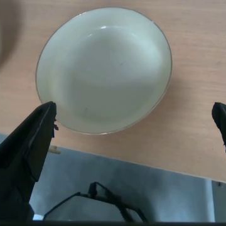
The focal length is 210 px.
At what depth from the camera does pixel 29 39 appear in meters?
0.279

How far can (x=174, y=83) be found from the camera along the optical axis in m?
0.215

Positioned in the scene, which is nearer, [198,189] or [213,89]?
[213,89]

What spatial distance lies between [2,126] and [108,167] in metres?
0.748

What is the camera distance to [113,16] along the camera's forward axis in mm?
234

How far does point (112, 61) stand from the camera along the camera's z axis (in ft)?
0.758

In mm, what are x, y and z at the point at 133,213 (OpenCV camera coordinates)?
(87, 419, 860)

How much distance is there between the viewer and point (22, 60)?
0.268m

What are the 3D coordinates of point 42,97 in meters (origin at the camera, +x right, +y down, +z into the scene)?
(-0.072, -0.016, 0.214)

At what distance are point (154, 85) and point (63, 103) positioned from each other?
10.0 centimetres

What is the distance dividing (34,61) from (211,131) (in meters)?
0.219

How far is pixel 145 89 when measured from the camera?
21.4 centimetres

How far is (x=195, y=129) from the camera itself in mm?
194

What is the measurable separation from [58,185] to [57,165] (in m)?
0.089

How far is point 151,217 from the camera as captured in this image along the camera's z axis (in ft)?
2.773

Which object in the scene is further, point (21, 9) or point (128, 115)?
point (21, 9)

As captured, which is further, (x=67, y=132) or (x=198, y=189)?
(x=198, y=189)
